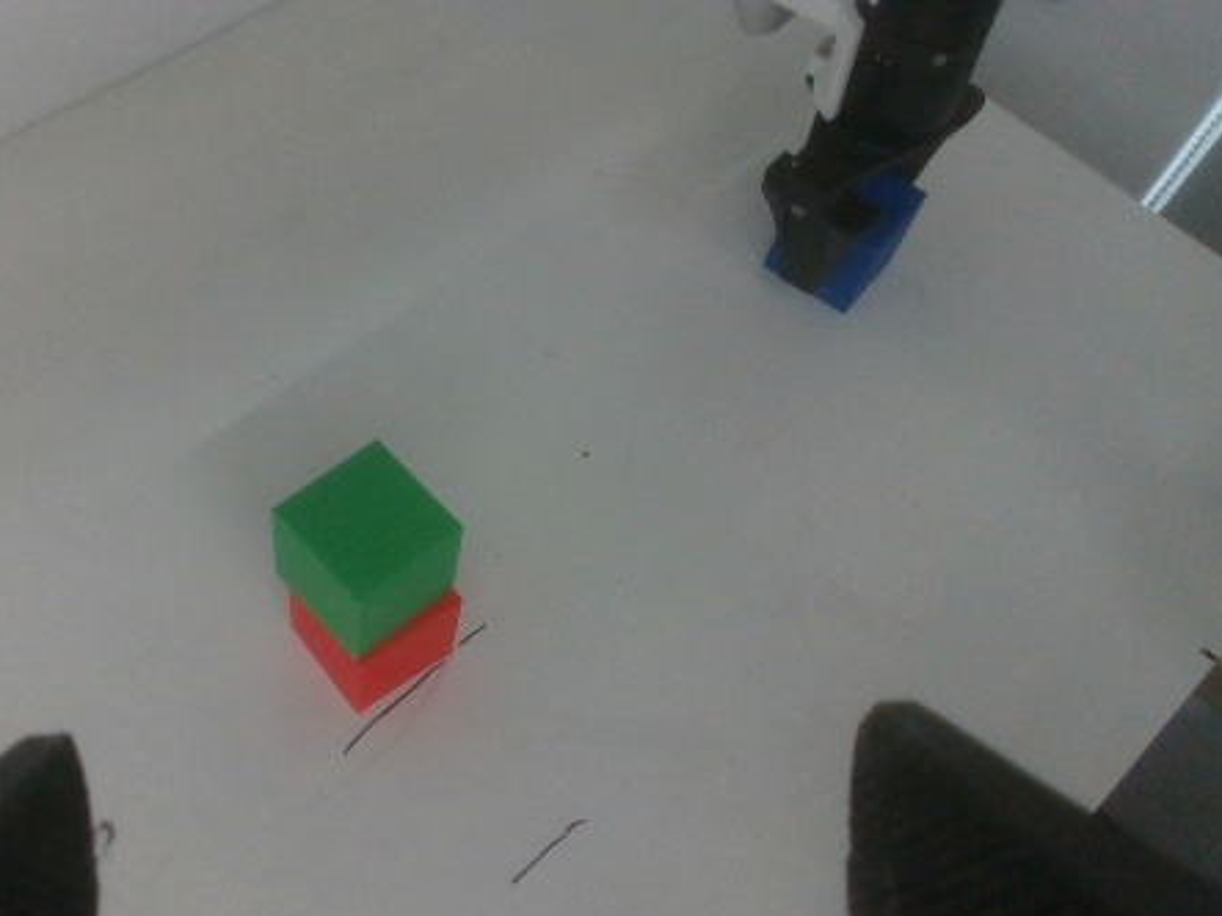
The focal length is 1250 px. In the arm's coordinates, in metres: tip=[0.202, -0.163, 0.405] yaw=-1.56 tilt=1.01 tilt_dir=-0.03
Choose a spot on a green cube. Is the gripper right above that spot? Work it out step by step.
Green cube: at (368, 536)
Going straight down, the gripper lands: below the picture
Gap right in the picture ≈ -0.016 m
Gap up in the picture ≈ 0.195 m
Picture right, in the arm's axes = (cos(yaw), sin(yaw)) = (cos(-1.56), sin(-1.56)) = (0.011, -1.000)
Picture up, in the arm's axes = (-sin(yaw), cos(yaw)) = (1.000, 0.011)
Move = gap right × picture right + gap up × picture up = -0.016 × (0.011, -1.000) + 0.195 × (1.000, 0.011) = (0.195, 0.018) m
Target = tip + move = (0.202, -0.163) + (0.195, 0.018) = (0.397, -0.145) m
Length of the move = √(0.195² + 0.018²) = 0.196 m
Lined up (within 0.02 m)? 0.196 ≥ 0.02, so no
